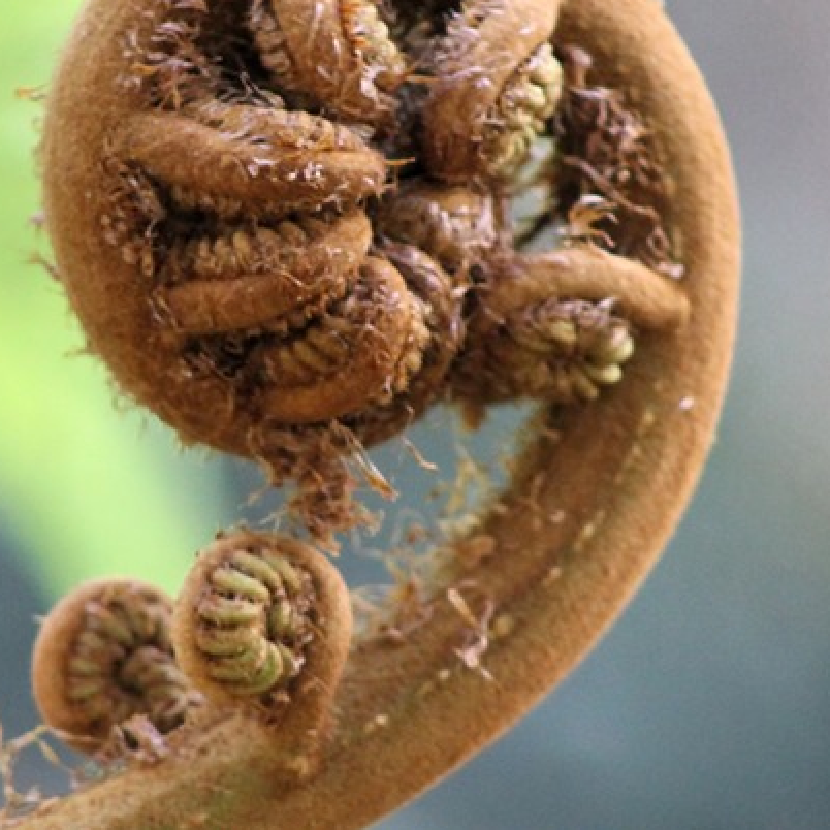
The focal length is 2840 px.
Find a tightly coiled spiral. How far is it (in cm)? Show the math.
Position in the image: (352, 193)
Edge pixels: (79, 310), (599, 87)
Size in the image = sqrt((599 - 79)^2 + (310 - 87)^2) = 566 px
Actual size: about 5.3 cm
Distance = focal length * actual size / size in the image = 2840 * 5.3 / 566 = 26.6 cm
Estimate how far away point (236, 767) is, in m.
0.273
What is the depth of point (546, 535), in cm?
28.2
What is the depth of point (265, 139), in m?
0.256
